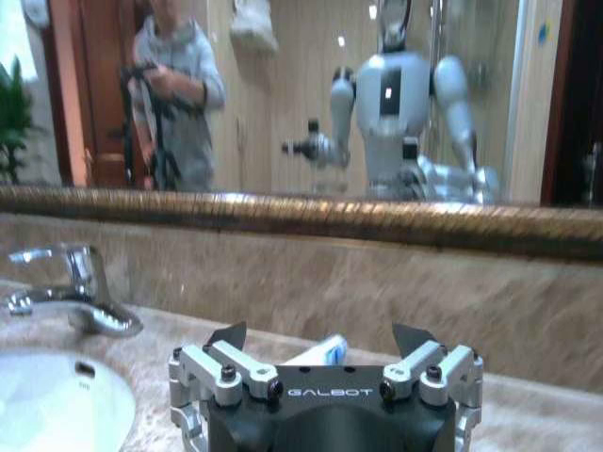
* **tube (x, y):** [318, 351]
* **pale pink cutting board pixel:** not visible
